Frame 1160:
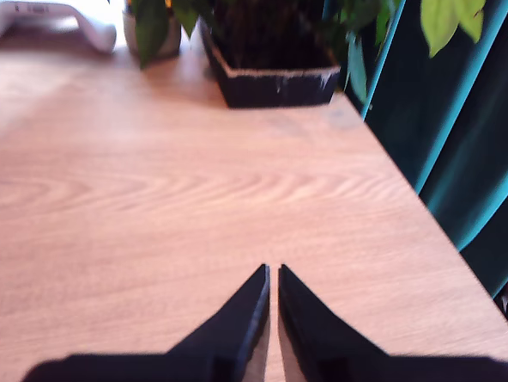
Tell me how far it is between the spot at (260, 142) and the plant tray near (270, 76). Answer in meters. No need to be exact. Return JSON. {"estimate_m": 0.07}
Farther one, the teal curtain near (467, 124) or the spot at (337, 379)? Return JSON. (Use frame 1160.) {"estimate": "teal curtain near (467, 124)"}
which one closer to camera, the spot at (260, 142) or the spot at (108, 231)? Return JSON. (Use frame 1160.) {"estimate": "spot at (108, 231)"}
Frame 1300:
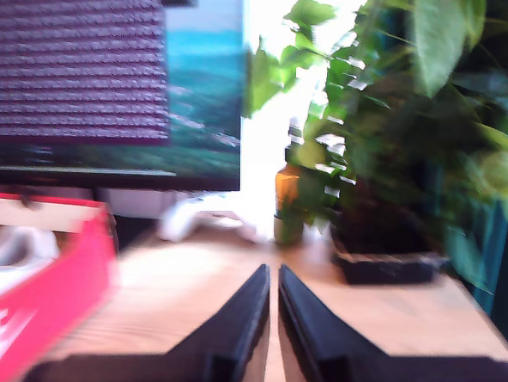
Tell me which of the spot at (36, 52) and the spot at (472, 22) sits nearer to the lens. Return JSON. {"estimate": "spot at (472, 22)"}
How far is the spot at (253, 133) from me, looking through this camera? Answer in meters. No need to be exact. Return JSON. {"estimate_m": 0.47}
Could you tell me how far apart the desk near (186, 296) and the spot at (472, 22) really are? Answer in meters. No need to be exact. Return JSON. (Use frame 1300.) {"estimate_m": 0.42}
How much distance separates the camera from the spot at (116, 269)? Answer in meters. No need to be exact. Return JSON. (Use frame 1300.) {"estimate_m": 0.53}
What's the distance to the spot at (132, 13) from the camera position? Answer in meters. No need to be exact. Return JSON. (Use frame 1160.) {"estimate_m": 0.43}
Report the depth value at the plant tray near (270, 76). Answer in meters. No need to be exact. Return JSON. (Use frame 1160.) {"estimate_m": 0.37}
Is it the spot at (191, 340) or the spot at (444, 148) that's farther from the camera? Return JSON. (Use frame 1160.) {"estimate": "spot at (444, 148)"}
